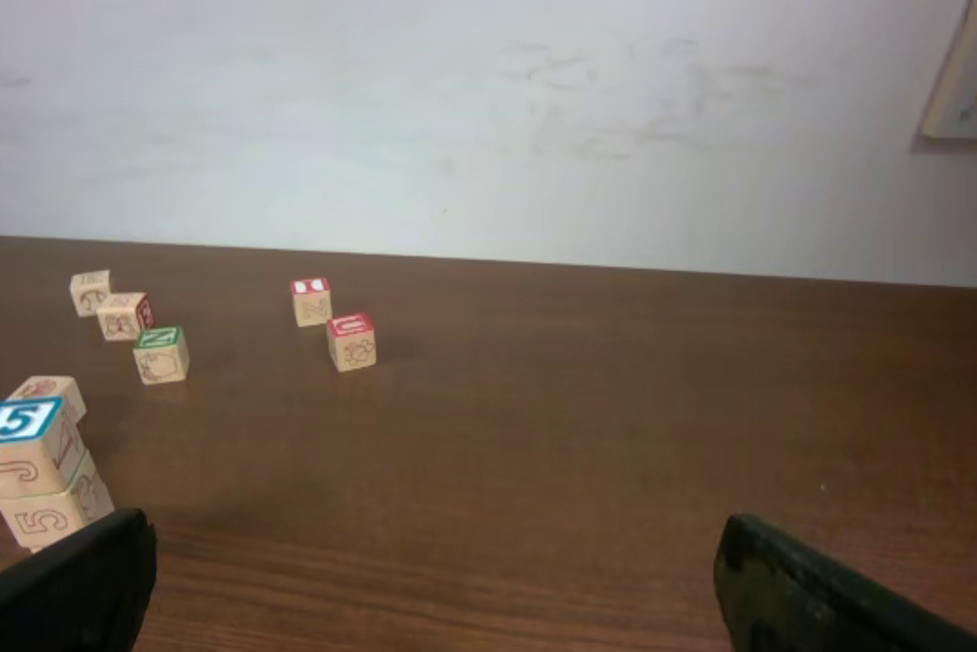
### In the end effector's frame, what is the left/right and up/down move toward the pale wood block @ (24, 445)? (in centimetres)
left: 16.9 cm, down: 7.4 cm

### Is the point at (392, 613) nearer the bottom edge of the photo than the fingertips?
yes

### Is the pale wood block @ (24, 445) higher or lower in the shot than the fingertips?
higher

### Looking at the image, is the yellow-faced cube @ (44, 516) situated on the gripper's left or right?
left

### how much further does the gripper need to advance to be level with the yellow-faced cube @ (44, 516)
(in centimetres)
approx. 12.9 cm

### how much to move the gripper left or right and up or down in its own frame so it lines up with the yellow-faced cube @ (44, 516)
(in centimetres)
left: 17.5 cm, down: 11.6 cm

